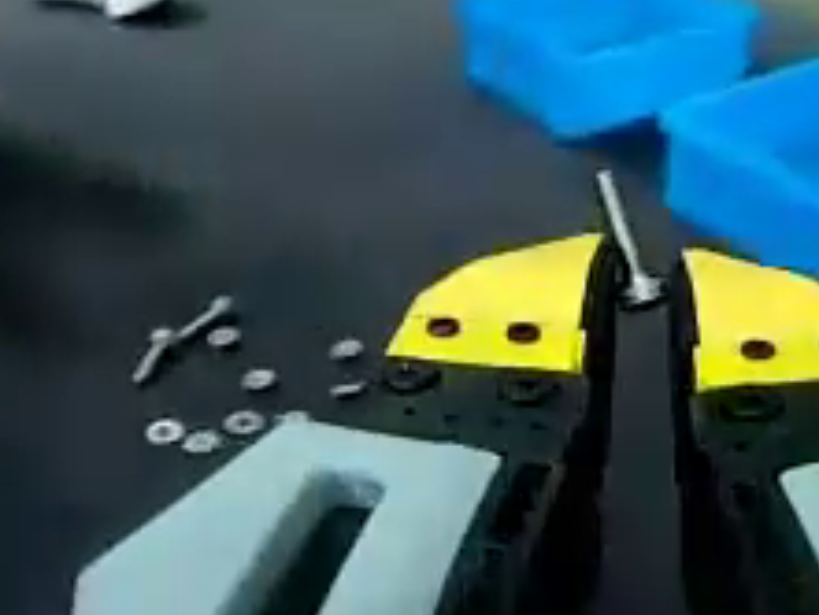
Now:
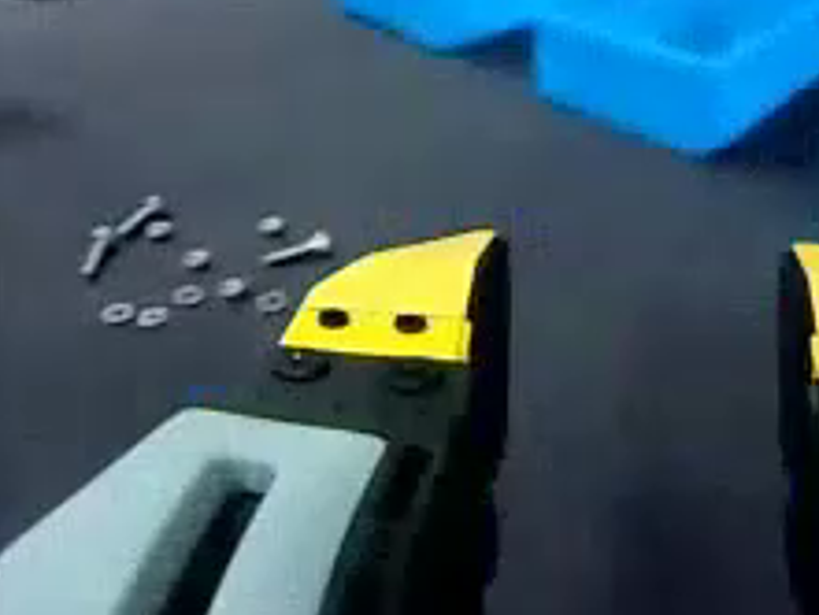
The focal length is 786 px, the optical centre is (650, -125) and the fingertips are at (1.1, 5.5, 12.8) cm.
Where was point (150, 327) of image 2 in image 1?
[197, 453]
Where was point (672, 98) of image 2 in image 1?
[814, 238]
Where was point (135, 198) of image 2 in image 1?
[203, 297]
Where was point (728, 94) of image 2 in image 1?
out of view
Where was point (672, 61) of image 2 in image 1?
out of view
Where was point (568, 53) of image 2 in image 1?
[706, 171]
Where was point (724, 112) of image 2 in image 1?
out of view
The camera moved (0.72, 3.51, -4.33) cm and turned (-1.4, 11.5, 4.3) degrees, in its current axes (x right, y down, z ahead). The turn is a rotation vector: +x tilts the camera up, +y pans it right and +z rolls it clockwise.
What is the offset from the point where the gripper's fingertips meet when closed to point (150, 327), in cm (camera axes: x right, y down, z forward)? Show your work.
Match in image 1: (197, 453)
Lens distortion: too large to triangulate
Depth ≈ 17.8 cm
Right of the camera ≈ -15.7 cm
Down from the camera ≈ 14.2 cm
Offset = (right, down, depth) − fingertips = (-15.7, 14.2, 17.8) − (1.1, 5.5, 12.8) = (-16.8, 8.7, 5.0) cm
Between the fingers? no
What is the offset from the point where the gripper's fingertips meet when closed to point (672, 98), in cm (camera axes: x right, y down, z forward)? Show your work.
Match in image 1: (814, 238)
Lens distortion: too large to triangulate
Depth ≈ 34.6 cm
Right of the camera ≈ 1.0 cm
Down from the camera ≈ 10.1 cm
Offset = (right, down, depth) − fingertips = (1.0, 10.1, 34.6) − (1.1, 5.5, 12.8) = (-0.1, 4.6, 21.8) cm
Between the fingers? no
